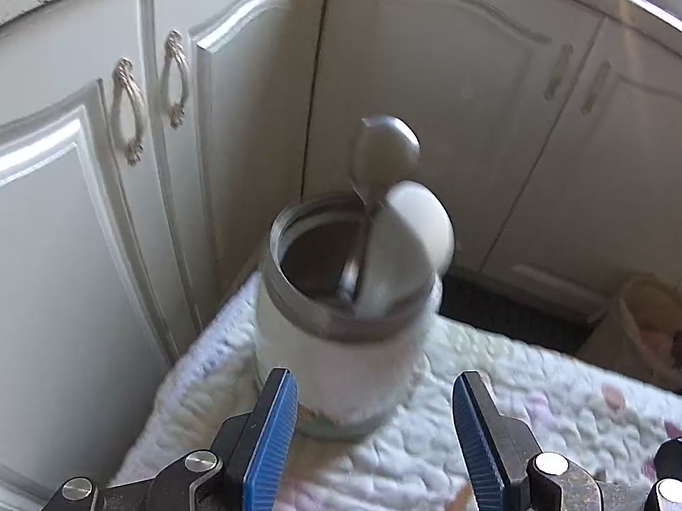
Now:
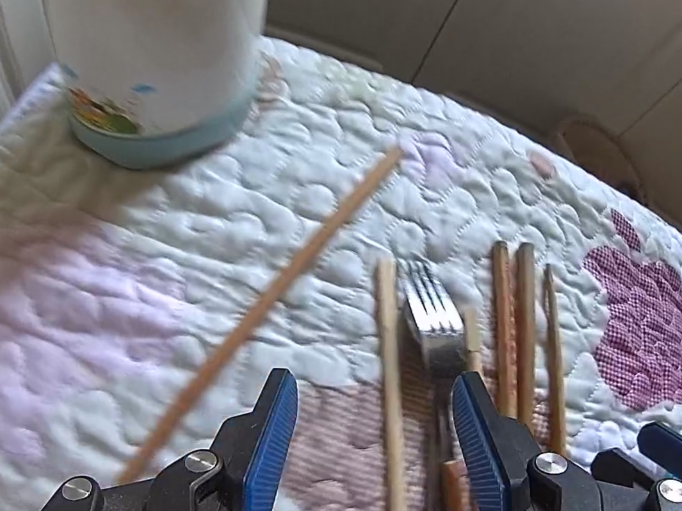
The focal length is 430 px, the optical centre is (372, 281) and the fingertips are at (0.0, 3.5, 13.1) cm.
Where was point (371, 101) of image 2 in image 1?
[491, 370]
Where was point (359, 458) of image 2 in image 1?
out of view
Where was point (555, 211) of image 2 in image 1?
[622, 434]
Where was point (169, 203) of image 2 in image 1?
[356, 469]
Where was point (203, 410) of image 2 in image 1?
out of view
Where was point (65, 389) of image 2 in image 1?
out of view
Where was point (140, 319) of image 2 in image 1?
out of view
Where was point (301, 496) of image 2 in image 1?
out of view
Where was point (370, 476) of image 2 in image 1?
out of view
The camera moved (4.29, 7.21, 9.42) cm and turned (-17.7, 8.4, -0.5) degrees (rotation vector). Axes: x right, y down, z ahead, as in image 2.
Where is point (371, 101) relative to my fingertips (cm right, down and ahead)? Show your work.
Match in image 1: (491, 370)
Lens distortion: too large to triangulate
Depth ≈ 23.3 cm
Right of the camera ≈ 0.0 cm
Down from the camera ≈ -10.4 cm
Offset = (right, down, depth) - fingertips = (0.0, -10.4, 23.3) - (0.0, 3.5, 13.1) = (0.0, -13.9, 10.2) cm
Between the fingers? no
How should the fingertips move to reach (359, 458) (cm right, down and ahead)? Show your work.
Match in image 1: out of view, so can't triangulate
Depth ≈ 16.2 cm
Right of the camera ≈ -0.5 cm
Down from the camera ≈ 7.1 cm
Offset = (right, down, depth) - fingertips = (-0.5, 7.1, 16.2) - (0.0, 3.5, 13.1) = (-0.5, 3.6, 3.1) cm
Between the fingers? no
